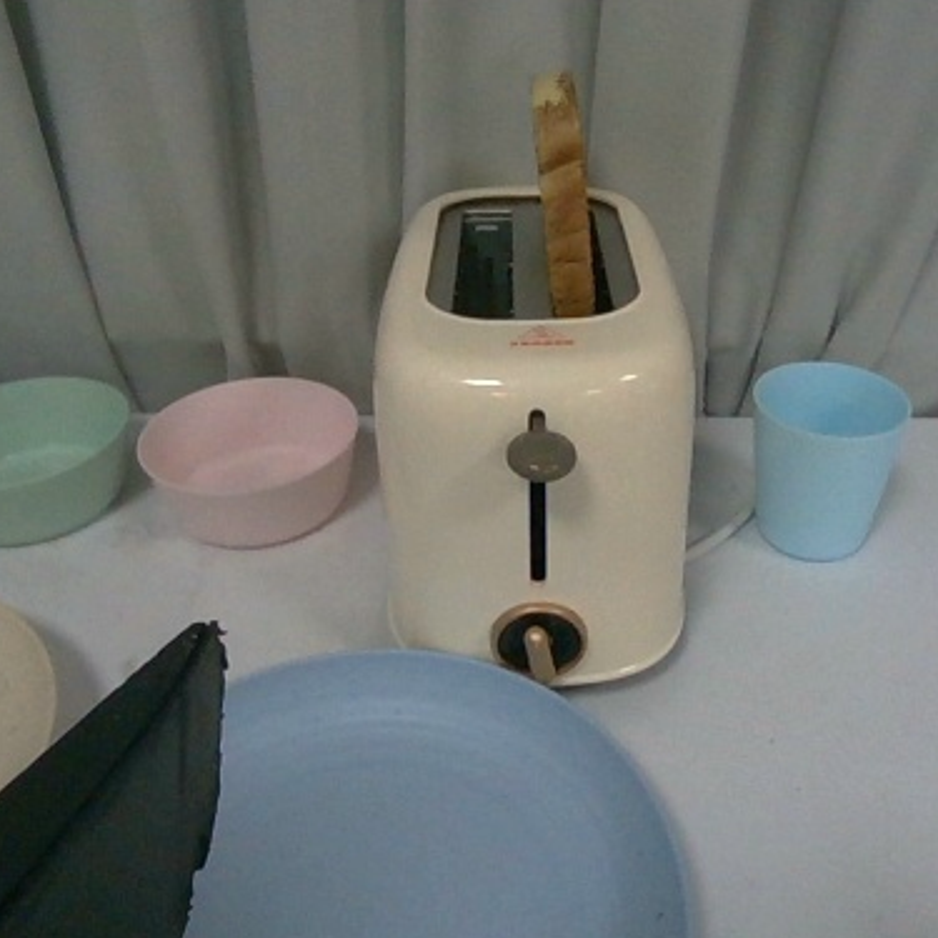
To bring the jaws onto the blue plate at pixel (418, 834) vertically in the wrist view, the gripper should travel 25.3 cm down.
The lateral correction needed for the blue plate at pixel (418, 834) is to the left.
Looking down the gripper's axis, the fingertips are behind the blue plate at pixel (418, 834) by 16.3 cm.
